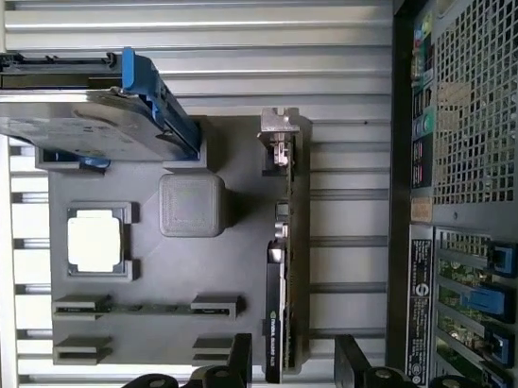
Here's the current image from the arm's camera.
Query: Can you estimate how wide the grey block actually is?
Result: approx. 2.9 centimetres
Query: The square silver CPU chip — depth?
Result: approx. 29.4 centimetres
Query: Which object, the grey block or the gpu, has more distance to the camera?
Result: the gpu
